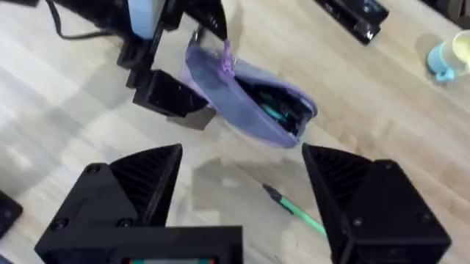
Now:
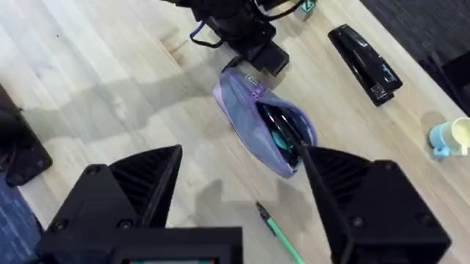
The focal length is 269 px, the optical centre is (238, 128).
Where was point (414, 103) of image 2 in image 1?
[403, 30]
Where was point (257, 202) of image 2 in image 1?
[264, 184]
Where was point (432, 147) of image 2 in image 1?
[434, 73]
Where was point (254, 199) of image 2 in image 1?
[259, 181]
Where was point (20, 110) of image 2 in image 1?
out of view
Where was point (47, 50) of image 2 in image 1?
out of view
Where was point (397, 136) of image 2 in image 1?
[394, 71]
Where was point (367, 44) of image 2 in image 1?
out of view
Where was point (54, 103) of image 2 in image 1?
[2, 141]
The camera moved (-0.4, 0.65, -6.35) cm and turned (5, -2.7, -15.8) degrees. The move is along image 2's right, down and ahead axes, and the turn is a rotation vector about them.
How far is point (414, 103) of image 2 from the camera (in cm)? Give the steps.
Match in image 1: (403, 30)
Lens distortion: small
Without the rotation = (403, 30) rotated by (-5, 2.7, 15.8) degrees = (435, 103)
Shift in x = 435 − 414 = 21 px
Pixels from centre = 435 − 238 = 197 px
Depth = (focal length × move right − pixels from centre × move ahead) ÷ shift = (269 × (-0.4) − 197 × (-6.35)) ÷ 21 = (-107.6 − (-1250.95)) ÷ 21 = 1143.35 ÷ 21 = 54.4 cm
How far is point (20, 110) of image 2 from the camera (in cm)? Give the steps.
Match in image 1: out of view, so can't triangulate
Estimated depth ≈ 49.9 cm
